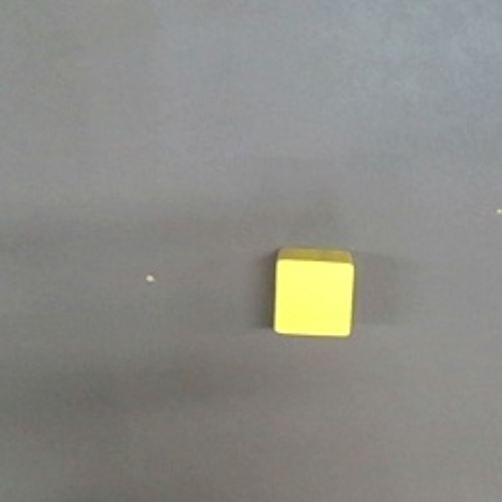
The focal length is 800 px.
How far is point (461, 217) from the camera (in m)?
0.548
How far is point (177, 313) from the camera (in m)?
0.564
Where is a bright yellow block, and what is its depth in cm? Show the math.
Pixel: (313, 278)
Edges: (277, 290), (353, 294)
Size in the image = sqrt((353 - 277)^2 + (294 - 290)^2) = 76 px
Actual size ≈ 4.9 cm
Depth = focal length * actual size / size in the image = 800 * 4.9 / 76 = 51.6 cm
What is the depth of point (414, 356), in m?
0.574
